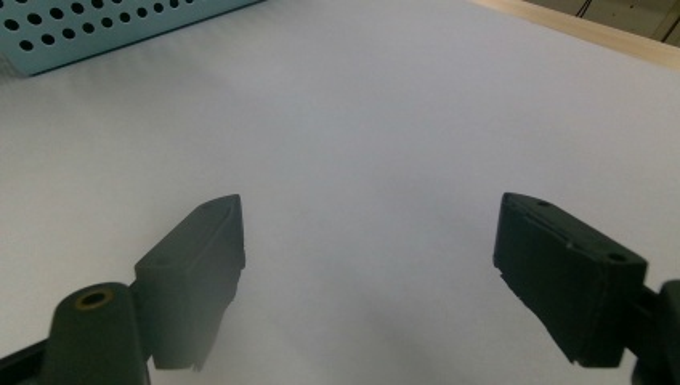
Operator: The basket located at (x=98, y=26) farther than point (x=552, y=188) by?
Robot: 86 mm
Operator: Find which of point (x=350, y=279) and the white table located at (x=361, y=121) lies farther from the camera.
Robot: the white table located at (x=361, y=121)
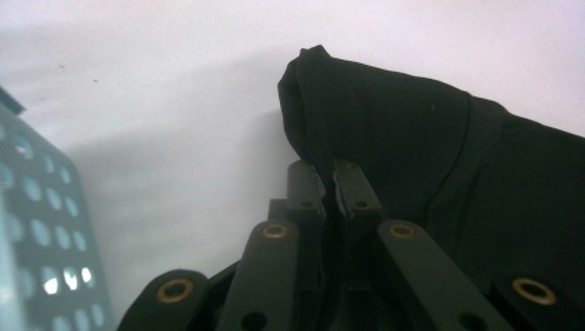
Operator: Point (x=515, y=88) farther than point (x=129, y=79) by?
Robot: 84 mm
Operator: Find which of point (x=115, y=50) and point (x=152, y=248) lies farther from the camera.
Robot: point (x=115, y=50)
